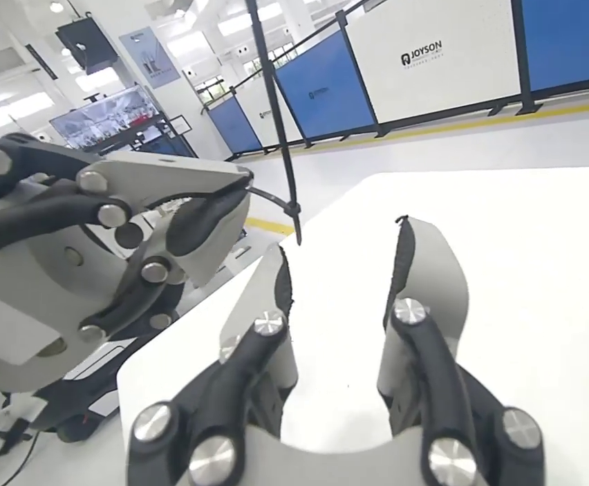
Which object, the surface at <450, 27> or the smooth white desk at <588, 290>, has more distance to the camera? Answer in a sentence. The farther one is the surface at <450, 27>.
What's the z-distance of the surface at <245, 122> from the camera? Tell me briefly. Approximately 484 centimetres.
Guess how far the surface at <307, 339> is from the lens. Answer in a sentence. The surface at <307, 339> sits about 35 centimetres away.
